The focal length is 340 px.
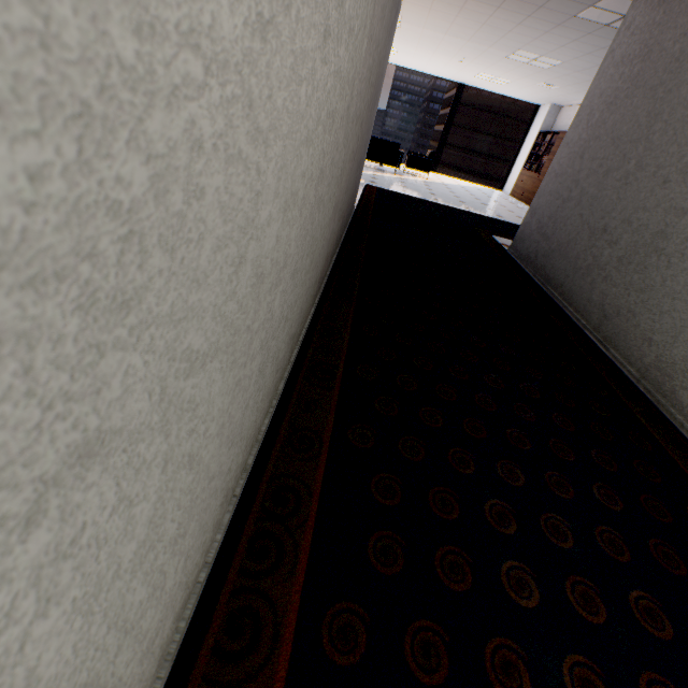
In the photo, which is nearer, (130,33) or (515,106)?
(130,33)

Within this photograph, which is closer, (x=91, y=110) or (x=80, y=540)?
(x=91, y=110)

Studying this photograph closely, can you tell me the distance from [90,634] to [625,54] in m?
5.43

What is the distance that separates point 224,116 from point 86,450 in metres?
0.37

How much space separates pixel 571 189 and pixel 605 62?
1.41 m

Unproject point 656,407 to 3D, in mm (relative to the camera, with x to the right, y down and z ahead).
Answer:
(1996, 409, 2199)

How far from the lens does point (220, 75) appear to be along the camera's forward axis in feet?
1.17

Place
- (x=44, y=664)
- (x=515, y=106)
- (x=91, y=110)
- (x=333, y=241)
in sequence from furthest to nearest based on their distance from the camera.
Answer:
1. (x=515, y=106)
2. (x=333, y=241)
3. (x=44, y=664)
4. (x=91, y=110)

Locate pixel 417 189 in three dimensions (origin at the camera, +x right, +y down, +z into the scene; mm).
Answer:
(1825, -3822, 8523)

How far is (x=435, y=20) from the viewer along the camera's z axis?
6777mm

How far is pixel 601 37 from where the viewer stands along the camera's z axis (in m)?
5.45

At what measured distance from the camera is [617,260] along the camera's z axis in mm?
2861

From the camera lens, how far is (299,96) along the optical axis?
0.67 m

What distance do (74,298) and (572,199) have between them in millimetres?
4641

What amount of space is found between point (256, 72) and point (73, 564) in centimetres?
58

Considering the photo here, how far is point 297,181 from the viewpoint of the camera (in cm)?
83

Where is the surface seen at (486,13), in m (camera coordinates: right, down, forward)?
(2.38, -5.53, 5.75)

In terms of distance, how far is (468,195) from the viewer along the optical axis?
33.2 ft

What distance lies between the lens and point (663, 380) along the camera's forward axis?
2217 mm

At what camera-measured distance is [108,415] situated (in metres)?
0.31

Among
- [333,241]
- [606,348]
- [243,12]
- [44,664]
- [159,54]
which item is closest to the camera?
[159,54]

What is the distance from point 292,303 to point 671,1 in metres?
4.50

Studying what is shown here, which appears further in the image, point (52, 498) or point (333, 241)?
point (333, 241)
